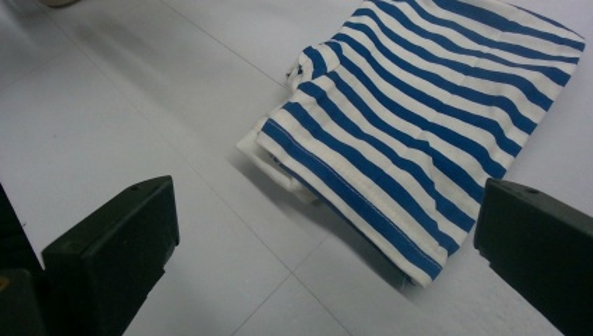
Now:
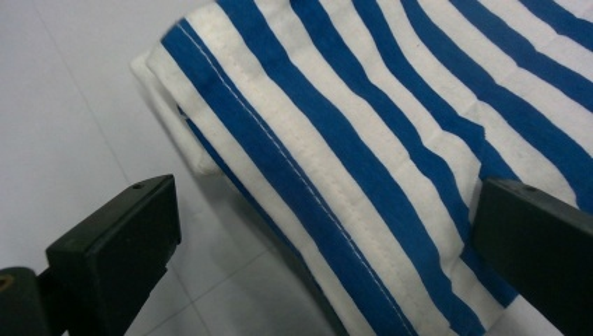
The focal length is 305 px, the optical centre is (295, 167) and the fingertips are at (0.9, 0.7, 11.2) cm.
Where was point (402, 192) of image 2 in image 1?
[392, 179]
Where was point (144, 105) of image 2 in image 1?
[236, 170]
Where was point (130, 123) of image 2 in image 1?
[228, 181]
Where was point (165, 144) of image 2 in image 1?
[252, 189]
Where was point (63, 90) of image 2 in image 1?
[182, 170]
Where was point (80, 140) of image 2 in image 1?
[200, 196]
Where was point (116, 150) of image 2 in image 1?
[224, 198]
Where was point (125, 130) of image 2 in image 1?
[226, 186]
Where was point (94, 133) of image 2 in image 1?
[208, 191]
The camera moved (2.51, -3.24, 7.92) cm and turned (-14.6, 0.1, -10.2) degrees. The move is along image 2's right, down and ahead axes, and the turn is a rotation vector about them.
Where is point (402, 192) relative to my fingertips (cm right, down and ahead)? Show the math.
In image 1: (392, 179)
Lens distortion: small
With the camera's turn undone = (392, 179) rotated by (14.6, -0.1, 10.2) degrees = (396, 118)
Shift in y = 118 - 192 = -74 px
Pixels from centre = 118 - 167 = -49 px
Depth = (focal length × move down - pixels from centre × move ahead) / shift = (305 × (-3.24) - (-49) × 7.92) / (-74) = (-988.2 - (-388.08)) / (-74) = -600.12 / (-74) = 8.1 cm
Right of the camera = (x - centre x) × depth / focal length = (402 - 295) × 8.1 / 305 = 2.8 cm
Down from the camera = (y - centre y) × depth / focal length = (192 - 167) × 8.1 / 305 = 0.7 cm
Offset = (right, down, depth) - fingertips = (2.8, 0.7, 8.1) - (0.9, 0.7, 11.2) = (1.9, 0.0, -3.1) cm
Between the fingers? maybe
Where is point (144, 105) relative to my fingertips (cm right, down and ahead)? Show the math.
In image 1: (236, 170)
Lens distortion: small
With the camera's turn undone = (236, 170) rotated by (14.6, -0.1, 10.2) degrees = (241, 80)
Shift in x = 241 - 144 = 97 px
Pixels from centre = 241 - 295 = -54 px
Depth = (focal length × move right - pixels from centre × move ahead) / shift = (305 × 2.51 - (-54) × 7.92) / 97 = (765.55 - (-427.68)) / 97 = 1193.23 / 97 = 12.3 cm
Right of the camera = (x - centre x) × depth / focal length = (144 - 295) × 12.3 / 305 = -6.1 cm
Down from the camera = (y - centre y) × depth / focal length = (105 - 167) × 12.3 / 305 = -2.5 cm
Offset = (right, down, depth) - fingertips = (-6.1, -2.5, 12.3) - (0.9, 0.7, 11.2) = (-7.0, -3.2, 1.1) cm
Between the fingers? no
